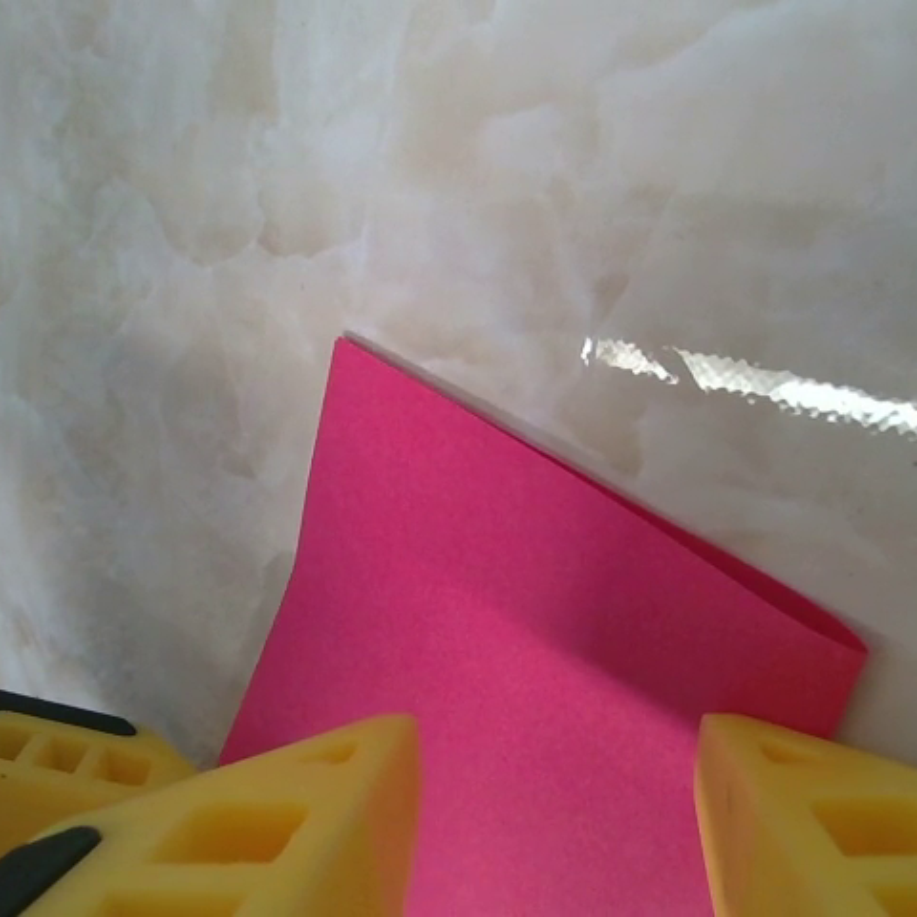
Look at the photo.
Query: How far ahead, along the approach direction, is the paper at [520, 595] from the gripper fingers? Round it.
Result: 2 cm
